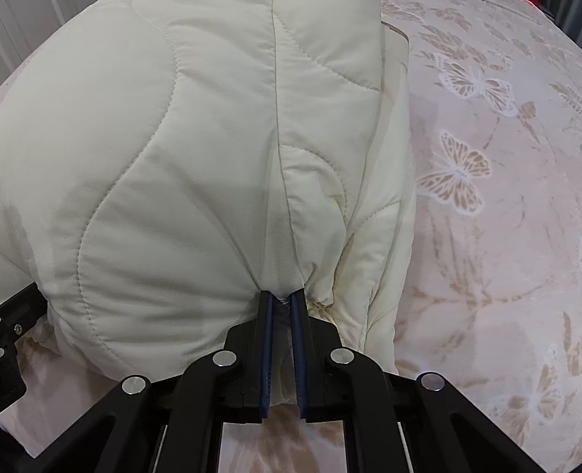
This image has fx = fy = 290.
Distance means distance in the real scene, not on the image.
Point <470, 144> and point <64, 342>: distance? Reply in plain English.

The straight-line distance between point <470, 144> and point <64, 342> is 300 mm.

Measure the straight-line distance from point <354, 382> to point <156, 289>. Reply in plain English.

In the real scene, point <354, 382> and point <156, 289> are separated by 73 mm, point to point.

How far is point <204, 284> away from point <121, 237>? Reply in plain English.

Point <204, 284> and point <121, 237> sit about 34 mm from each other.

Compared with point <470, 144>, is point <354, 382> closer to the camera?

Yes

